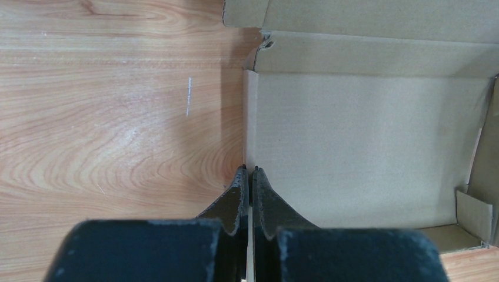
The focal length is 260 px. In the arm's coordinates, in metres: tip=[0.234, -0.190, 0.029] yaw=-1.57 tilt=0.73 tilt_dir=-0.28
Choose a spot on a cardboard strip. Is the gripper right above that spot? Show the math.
Cardboard strip: at (475, 212)
Going straight down, the gripper lands at: (245, 165)
Offset right in the picture ≈ 0.201 m
Offset up in the picture ≈ -0.052 m
Picture right, in the arm's axes = (cos(yaw), sin(yaw)) = (cos(-1.57), sin(-1.57)) = (0.001, -1.000)
Picture up, in the arm's axes = (-sin(yaw), cos(yaw)) = (1.000, 0.001)
Move = offset right × picture right + offset up × picture up = 0.201 × (0.001, -1.000) + (-0.052) × (1.000, 0.001) = (-0.052, -0.201) m
Target = tip + move = (0.234, -0.190) + (-0.052, -0.201) = (0.182, -0.391) m
Length of the move = √((-0.052)² + (-0.201)²) = 0.208 m
Lined up (within 0.02 m)? 0.208 ≥ 0.02, so no
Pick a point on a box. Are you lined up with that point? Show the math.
Box: at (371, 104)
Going straight down, the gripper lands at: (245, 165)
Offset right in the picture ≈ 0.094 m
Offset up in the picture ≈ 0.040 m
Picture right, in the arm's axes = (cos(yaw), sin(yaw)) = (cos(-1.57), sin(-1.57)) = (0.001, -1.000)
Picture up, in the arm's axes = (-sin(yaw), cos(yaw)) = (1.000, 0.001)
Move = offset right × picture right + offset up × picture up = 0.094 × (0.001, -1.000) + 0.040 × (1.000, 0.001) = (0.040, -0.094) m
Target = tip + move = (0.234, -0.190) + (0.040, -0.094) = (0.274, -0.284) m
Length of the move = √(0.040² + (-0.094)²) = 0.102 m
Lined up (within 0.02 m)? 0.102 ≥ 0.02, so no
